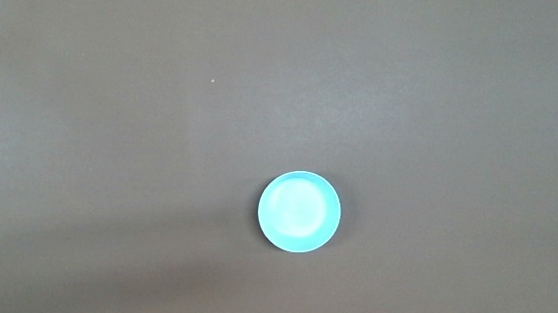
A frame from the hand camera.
Input: Quick check: width of the blue bowl?
Output: Around 4.9 inches.
